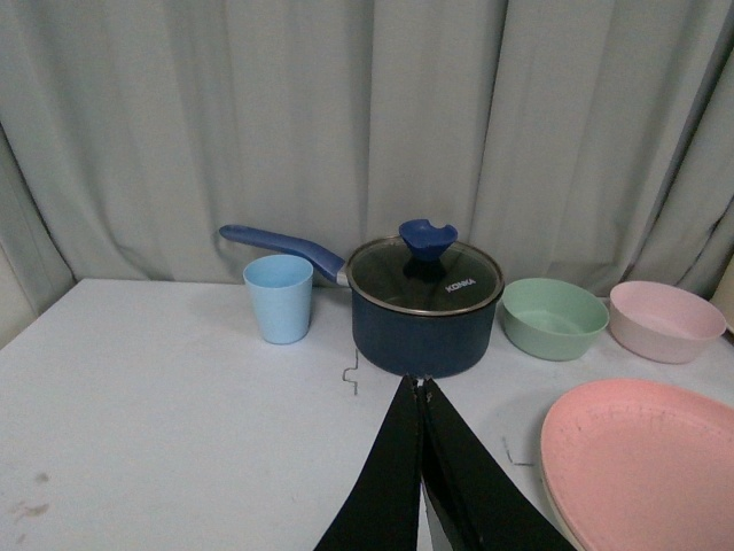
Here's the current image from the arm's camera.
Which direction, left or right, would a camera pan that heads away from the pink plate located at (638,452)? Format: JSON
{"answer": "left"}
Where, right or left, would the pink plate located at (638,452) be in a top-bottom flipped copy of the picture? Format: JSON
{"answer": "right"}
